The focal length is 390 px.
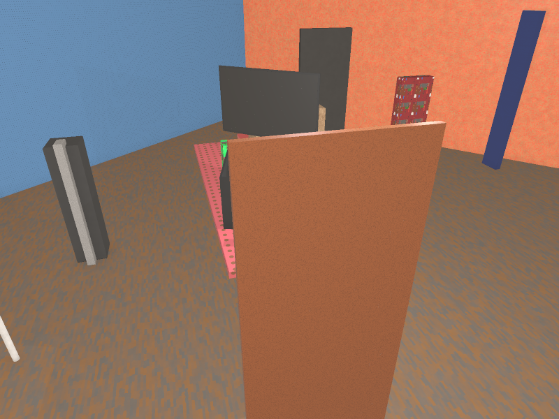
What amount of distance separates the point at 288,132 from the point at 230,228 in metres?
0.685

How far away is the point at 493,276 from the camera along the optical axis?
2.399 m

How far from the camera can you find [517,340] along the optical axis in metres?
1.955

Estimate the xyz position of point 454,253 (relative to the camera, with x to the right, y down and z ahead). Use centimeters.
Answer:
(118.3, 29.5, 262.2)

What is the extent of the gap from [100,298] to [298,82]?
162.4 centimetres

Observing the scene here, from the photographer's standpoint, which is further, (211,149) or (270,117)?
(211,149)

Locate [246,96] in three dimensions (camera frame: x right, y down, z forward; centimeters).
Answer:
(-16.9, -57.5, 197.7)

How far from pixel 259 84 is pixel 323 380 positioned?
1.364 metres

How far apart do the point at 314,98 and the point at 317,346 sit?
1.140m

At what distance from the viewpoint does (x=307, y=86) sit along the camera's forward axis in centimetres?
181.0

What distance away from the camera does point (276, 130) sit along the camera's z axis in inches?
78.17

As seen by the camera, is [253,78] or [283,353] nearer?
[283,353]

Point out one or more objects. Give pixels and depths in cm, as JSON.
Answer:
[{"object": "monitor", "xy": [269, 100], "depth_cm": 192.9}]

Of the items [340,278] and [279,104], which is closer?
[340,278]

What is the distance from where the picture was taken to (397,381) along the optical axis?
1746 millimetres

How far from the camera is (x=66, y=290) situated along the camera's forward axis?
2.292 metres

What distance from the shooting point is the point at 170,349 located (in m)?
1.906

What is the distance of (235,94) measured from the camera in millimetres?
2000
